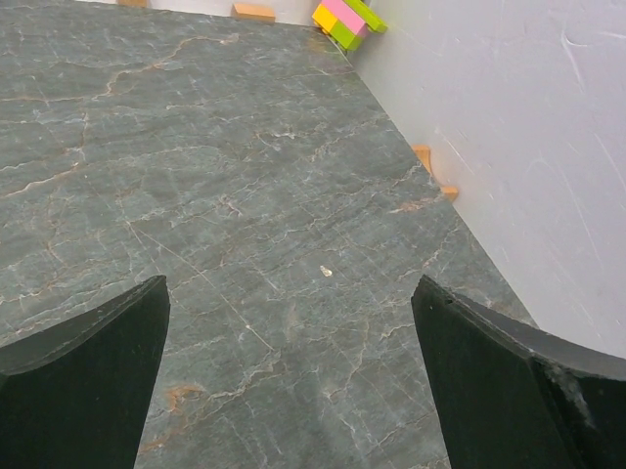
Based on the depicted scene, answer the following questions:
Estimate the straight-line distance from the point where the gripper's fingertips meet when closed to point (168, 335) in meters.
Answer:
0.116

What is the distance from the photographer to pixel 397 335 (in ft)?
0.904

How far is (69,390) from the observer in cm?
8.1

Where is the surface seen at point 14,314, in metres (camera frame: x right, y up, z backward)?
(-0.157, -0.042, -0.213)

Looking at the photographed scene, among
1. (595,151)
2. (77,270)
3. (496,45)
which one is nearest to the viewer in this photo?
(77,270)

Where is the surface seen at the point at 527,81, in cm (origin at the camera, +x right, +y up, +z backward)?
(17.8, 12.7, -35.7)

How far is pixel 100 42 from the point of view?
0.395 meters

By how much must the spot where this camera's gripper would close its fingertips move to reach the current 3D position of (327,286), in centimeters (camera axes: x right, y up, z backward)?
(1.7, -1.8, -13.5)

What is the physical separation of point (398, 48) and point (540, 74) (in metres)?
0.195

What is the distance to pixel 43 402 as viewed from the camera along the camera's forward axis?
0.238 ft

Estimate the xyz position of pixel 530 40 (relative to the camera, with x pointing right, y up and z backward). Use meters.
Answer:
(0.178, 0.159, -0.352)

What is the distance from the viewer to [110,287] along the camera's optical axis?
239 millimetres

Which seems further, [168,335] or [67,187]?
[67,187]

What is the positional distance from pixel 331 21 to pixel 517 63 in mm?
253

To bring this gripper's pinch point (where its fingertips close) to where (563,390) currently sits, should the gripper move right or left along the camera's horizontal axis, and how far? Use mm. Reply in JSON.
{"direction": "right", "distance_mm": 48}

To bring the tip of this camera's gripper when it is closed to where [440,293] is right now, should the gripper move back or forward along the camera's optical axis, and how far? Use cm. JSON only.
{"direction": "back", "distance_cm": 2.4}

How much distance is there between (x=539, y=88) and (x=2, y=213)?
401 mm

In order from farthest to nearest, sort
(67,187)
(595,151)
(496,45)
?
(496,45) > (595,151) > (67,187)

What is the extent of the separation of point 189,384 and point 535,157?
320 mm

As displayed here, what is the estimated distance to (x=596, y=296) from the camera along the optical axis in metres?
0.322

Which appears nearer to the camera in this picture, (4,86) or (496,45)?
(4,86)

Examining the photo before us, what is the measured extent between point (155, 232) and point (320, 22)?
39.2 cm

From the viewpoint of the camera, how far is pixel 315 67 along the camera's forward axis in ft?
1.573

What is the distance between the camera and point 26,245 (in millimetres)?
240

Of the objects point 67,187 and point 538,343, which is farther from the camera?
point 67,187

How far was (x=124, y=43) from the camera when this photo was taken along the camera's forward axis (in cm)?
40.5

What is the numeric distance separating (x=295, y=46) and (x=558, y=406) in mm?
505
